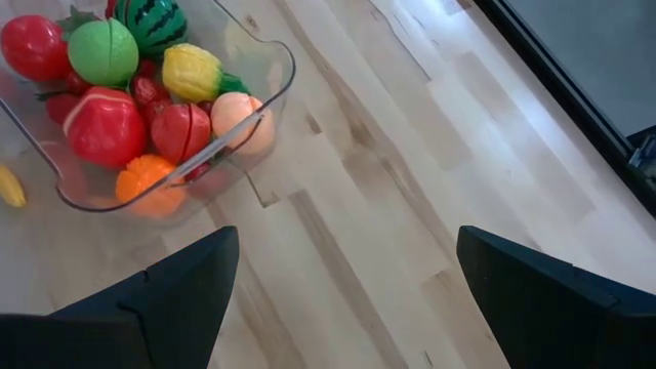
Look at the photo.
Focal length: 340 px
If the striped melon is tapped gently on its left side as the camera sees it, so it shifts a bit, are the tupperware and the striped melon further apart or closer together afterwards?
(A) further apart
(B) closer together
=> B
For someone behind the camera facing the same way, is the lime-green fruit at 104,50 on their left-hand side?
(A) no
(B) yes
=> B
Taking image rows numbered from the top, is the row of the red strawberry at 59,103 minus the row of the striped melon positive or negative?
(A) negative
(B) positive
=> B
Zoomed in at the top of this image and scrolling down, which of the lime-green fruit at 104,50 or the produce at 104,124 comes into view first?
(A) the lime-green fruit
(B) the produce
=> A
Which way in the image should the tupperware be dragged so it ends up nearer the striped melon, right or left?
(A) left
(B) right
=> A
